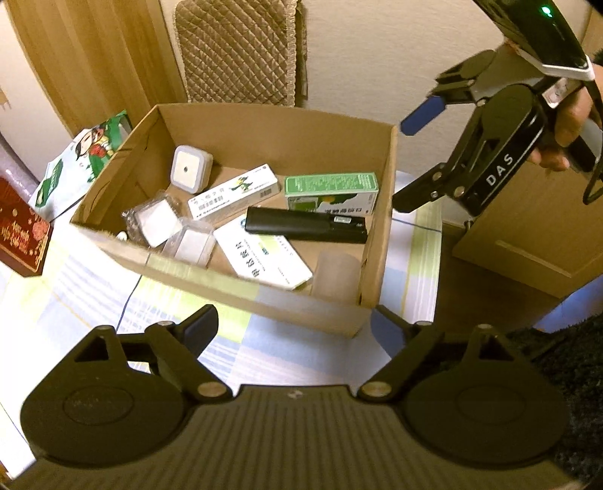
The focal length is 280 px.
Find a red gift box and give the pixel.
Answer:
(19, 230)

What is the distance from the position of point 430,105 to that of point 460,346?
0.211 metres

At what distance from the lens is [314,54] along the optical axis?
28.15 inches

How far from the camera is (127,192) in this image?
33.3cm

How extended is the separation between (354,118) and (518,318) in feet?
4.216

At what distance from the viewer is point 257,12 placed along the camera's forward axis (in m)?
0.569

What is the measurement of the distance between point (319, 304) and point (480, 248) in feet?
3.710

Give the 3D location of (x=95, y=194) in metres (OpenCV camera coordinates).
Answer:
(-0.242, -0.055, 0.275)

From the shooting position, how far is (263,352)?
0.979 feet

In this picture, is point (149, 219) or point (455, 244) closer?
point (149, 219)

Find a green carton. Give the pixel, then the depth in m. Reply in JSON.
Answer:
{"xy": [332, 189], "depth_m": 0.331}

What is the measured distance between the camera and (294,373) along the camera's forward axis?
285 mm

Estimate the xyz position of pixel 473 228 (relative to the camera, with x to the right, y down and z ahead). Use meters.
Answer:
(0.714, -0.046, 0.971)

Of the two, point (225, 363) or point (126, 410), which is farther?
point (225, 363)

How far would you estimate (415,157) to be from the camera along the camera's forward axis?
3.091 ft

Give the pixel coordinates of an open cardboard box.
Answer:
[381, 211]

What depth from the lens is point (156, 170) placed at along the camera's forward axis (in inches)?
15.13

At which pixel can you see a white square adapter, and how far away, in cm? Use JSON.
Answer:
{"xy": [189, 170], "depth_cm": 38.6}

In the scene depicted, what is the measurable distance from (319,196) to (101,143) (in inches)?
16.22

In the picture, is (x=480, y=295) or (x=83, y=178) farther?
(x=480, y=295)

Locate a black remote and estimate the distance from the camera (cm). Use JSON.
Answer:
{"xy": [305, 225], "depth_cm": 34.1}

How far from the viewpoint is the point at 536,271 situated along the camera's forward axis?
92.2 centimetres
